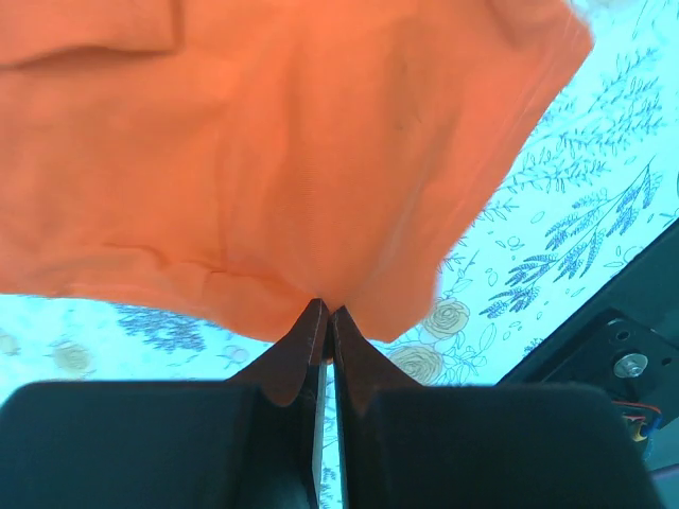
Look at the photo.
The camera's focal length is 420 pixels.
**From the camera's point of view, which is nearer: the spot at (488, 235) or the spot at (363, 50)? Tell me briefly.**
Going with the spot at (363, 50).

**Would you say the spot at (499, 238) or the spot at (224, 103) is farther from the camera? Tell me briefly.**
Probably the spot at (499, 238).

**How far does the spot at (224, 103) sit from the spot at (488, 235)? Answer in centimeters. A rough figure will do. Tell me briefly.**
roughly 14 centimetres

